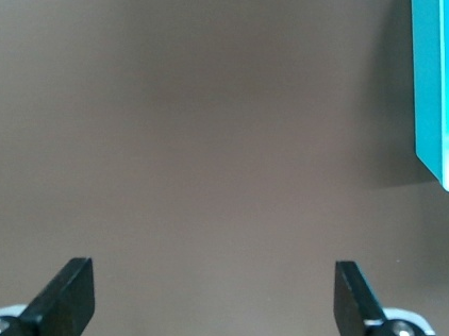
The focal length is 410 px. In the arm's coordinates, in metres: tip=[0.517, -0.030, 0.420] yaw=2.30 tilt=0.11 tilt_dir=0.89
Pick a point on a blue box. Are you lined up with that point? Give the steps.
Blue box: pixel (429, 56)
Where the gripper would land: (228, 96)
Gap right in the picture ~ 0.252 m
Gap up in the picture ~ 0.057 m
Picture right, in the arm's axes = (cos(yaw), sin(yaw)) = (cos(2.30), sin(2.30)) = (-0.666, 0.746)
Picture up, in the arm's axes = (-sin(yaw), cos(yaw)) = (-0.746, -0.666)
Move = gap right * picture right + gap up * picture up = 0.252 * (-0.666, 0.746) + 0.057 * (-0.746, -0.666) = (-0.210, 0.150) m
Goal = tip + move = (0.517, -0.030) + (-0.210, 0.150) = (0.307, 0.120) m
Length of the move = sqrt((-0.210)**2 + 0.150**2) = 0.258 m
Lined up (within 0.02 m)? 0.258 >= 0.02, so no
